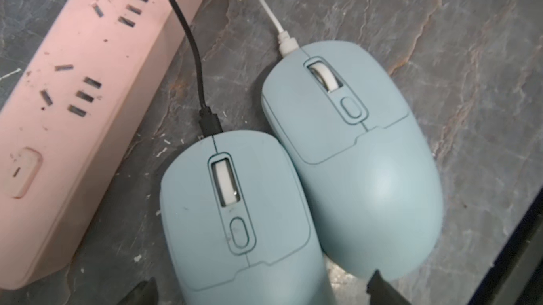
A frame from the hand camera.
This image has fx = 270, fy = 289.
Since the pink power strip @ column 19, row 210 won't move, the light blue wireless mouse @ column 336, row 107 must go to the left in the image to meet it.
Considering only the image's vertical axis, the way the pink power strip @ column 19, row 210 lies from the light blue wireless mouse @ column 336, row 107 is down.
